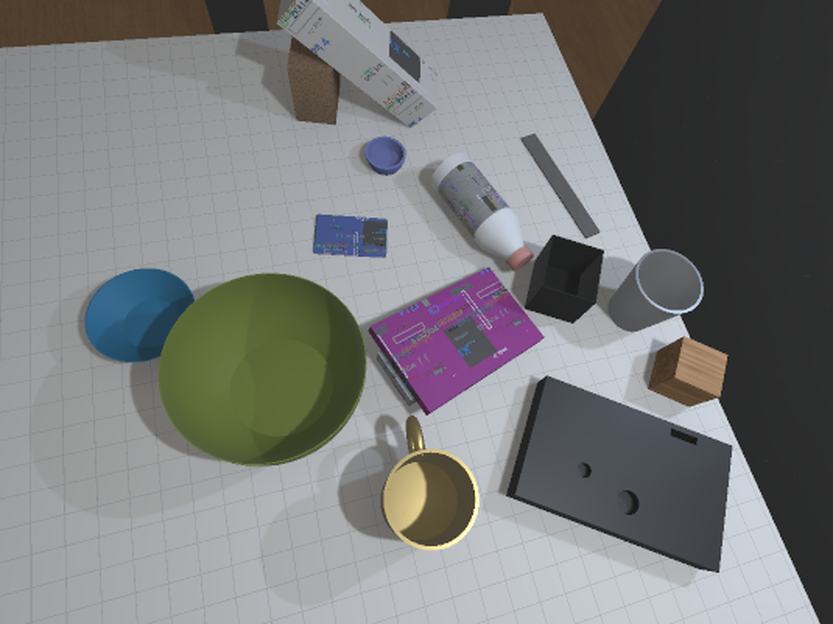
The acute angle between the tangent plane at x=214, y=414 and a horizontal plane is 54°.
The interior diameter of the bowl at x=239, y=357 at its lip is 172 millimeters.
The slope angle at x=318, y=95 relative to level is 90°.
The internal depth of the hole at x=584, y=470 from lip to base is 9 millimeters.
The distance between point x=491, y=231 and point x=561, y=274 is 112 millimeters.
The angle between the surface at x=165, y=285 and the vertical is 41°.
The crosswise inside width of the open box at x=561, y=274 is 58 millimeters.
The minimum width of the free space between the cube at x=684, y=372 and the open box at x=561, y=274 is 106 millimeters.
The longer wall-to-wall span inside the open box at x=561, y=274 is 65 millimeters.
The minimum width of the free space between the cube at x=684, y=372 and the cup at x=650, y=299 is 24 millimeters.
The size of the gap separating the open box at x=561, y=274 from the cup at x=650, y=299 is 30 millimeters.
